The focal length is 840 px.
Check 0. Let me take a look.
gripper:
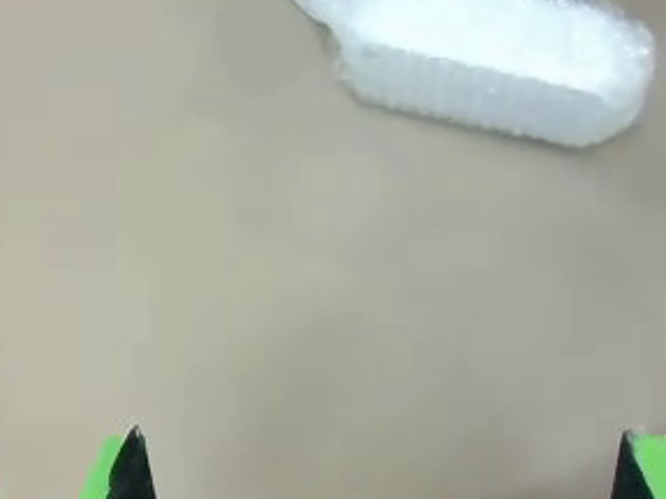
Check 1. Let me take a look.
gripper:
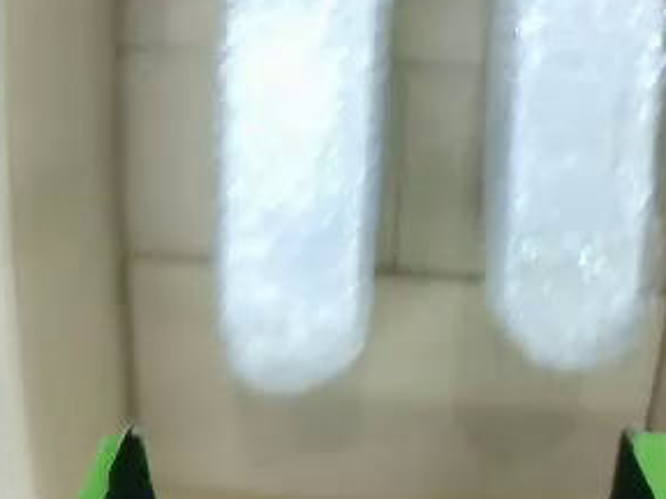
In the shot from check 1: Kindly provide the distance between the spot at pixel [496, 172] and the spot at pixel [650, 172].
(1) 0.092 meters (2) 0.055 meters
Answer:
(2)
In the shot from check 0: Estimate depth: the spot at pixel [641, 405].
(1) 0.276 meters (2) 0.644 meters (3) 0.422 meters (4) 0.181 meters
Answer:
(3)
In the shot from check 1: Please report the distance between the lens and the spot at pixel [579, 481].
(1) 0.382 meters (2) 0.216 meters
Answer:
(1)
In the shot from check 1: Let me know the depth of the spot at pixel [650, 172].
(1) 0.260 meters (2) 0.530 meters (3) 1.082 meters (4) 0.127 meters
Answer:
(1)
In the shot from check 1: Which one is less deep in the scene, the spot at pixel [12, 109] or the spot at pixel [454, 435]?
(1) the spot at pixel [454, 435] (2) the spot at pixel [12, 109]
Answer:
(2)
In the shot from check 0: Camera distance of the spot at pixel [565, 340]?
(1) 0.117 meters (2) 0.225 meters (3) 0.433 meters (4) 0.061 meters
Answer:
(3)
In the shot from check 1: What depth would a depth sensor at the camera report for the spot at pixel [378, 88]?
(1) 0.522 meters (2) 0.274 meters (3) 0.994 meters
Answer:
(2)
